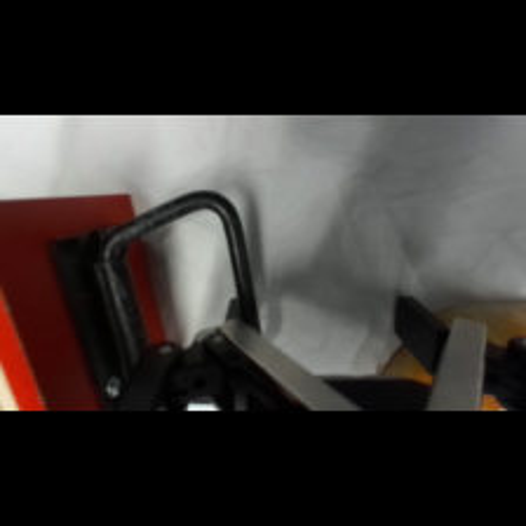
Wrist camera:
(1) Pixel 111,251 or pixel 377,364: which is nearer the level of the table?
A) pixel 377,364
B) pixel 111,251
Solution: A
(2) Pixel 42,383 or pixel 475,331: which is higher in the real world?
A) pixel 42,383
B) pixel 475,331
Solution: A
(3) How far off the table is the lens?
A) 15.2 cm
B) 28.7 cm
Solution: A
